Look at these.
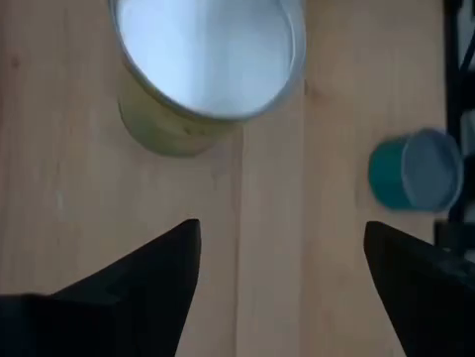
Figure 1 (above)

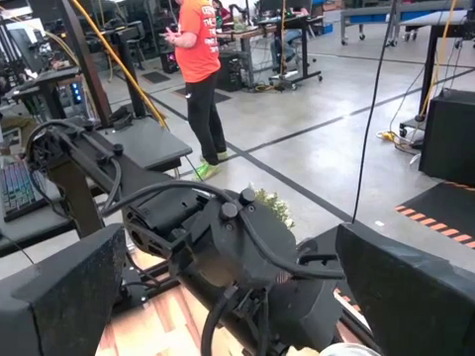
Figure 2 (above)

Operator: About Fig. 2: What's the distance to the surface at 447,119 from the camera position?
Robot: 2335 mm from the camera.
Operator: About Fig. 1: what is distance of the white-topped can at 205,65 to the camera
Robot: Somewhere near 110 mm.
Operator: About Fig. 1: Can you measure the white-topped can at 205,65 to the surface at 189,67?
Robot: Around 5 mm.
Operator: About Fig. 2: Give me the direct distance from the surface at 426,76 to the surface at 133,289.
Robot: Looks like 3370 mm.
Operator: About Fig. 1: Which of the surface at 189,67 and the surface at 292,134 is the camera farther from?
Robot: The surface at 292,134, I'd say.
